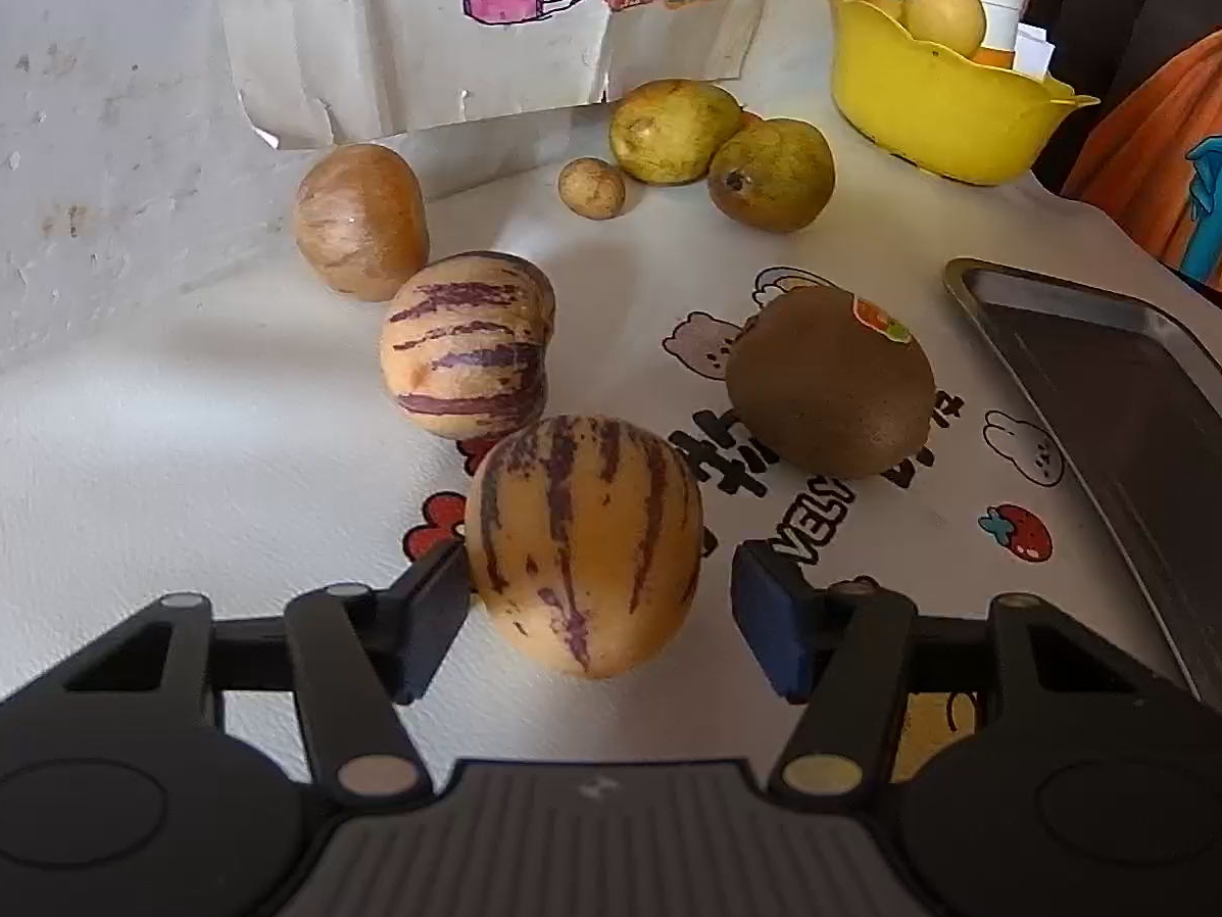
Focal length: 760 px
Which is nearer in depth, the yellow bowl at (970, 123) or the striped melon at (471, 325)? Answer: the striped melon
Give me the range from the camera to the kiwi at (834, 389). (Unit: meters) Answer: 0.201 meters
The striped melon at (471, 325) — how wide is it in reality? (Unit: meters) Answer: 0.042 meters
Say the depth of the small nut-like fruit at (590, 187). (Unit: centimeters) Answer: 31.1 centimeters
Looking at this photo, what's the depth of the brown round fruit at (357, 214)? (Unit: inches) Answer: 8.5 inches
